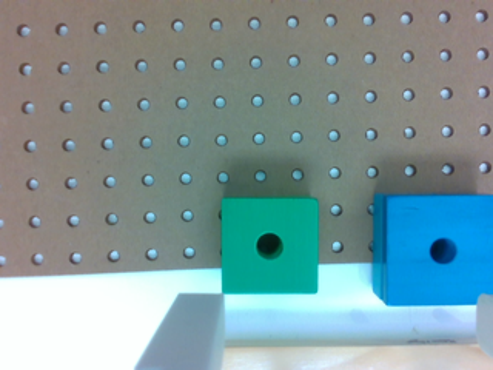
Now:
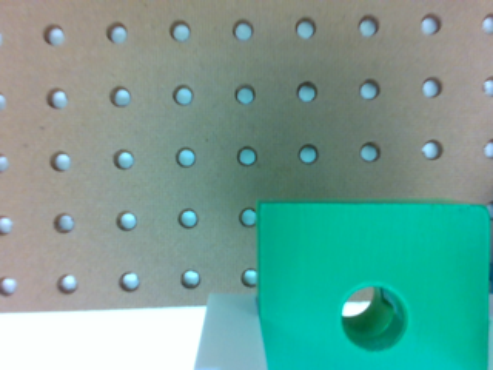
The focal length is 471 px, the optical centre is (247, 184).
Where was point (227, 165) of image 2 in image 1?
[211, 183]
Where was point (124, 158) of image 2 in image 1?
[147, 179]
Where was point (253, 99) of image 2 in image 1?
[226, 143]
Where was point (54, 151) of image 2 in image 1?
[105, 175]
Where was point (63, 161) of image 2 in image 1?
[111, 181]
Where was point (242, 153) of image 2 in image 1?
[220, 175]
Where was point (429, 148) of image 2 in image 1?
[333, 172]
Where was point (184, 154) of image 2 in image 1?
[184, 176]
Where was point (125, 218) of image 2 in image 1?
[148, 215]
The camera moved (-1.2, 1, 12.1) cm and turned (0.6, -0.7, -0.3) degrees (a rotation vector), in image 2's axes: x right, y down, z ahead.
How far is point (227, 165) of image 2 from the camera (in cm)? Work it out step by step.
Same point in image 1: (211, 183)
Lens distortion: small
Without the rotation = (211, 183) rotated by (-0.6, 0.7, 0.3) degrees = (217, 188)
Shift in y = 188 - 165 = 23 px
Pixels from centre = 188 - 184 = 4 px
Depth = (focal length × move down - pixels from centre × move ahead) / shift = (471 × 1 - 4 × 12.1) / 23 = (471 - 48.4) / 23 = 422.6 / 23 = 18.4 cm
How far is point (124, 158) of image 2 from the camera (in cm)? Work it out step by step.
Same point in image 1: (147, 179)
Lens distortion: small
Without the rotation = (147, 179) rotated by (-0.6, 0.7, 0.3) degrees = (153, 183)
Shift in x = 153 - 124 = 29 px
Pixels from centre = 153 - 247 = -94 px
Depth = (focal length × move right - pixels from centre × move ahead) / shift = (471 × (-1.2) - (-94) × 12.1) / 29 = (-565.2 - (-1137.4)) / 29 = 572.2 / 29 = 19.7 cm
